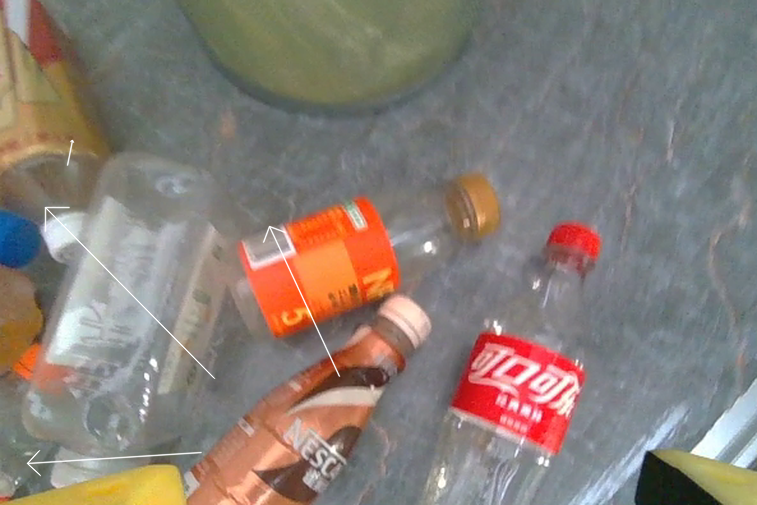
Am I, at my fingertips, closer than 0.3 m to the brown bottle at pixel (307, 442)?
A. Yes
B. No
A.
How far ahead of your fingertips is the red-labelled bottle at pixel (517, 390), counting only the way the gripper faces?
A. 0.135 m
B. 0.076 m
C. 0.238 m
A.
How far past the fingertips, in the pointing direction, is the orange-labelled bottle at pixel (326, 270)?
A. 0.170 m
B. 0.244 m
A.
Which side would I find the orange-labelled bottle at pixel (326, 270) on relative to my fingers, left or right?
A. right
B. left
B.
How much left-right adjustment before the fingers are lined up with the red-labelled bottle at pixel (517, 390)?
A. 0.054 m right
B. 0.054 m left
A.
